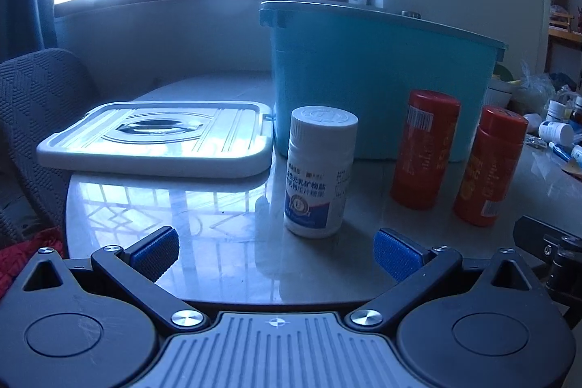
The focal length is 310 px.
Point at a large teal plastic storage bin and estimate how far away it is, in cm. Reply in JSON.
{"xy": [379, 78], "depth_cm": 30.1}
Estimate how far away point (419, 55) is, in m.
0.287
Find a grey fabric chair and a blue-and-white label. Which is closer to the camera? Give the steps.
Grey fabric chair: pixel (39, 111), depth ~ 61.1 cm
Blue-and-white label: pixel (320, 171), depth ~ 20.0 cm
Depths: 20.0 < 61.1
Closer to the camera: blue-and-white label
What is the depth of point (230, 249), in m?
0.212
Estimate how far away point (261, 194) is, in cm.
28.3
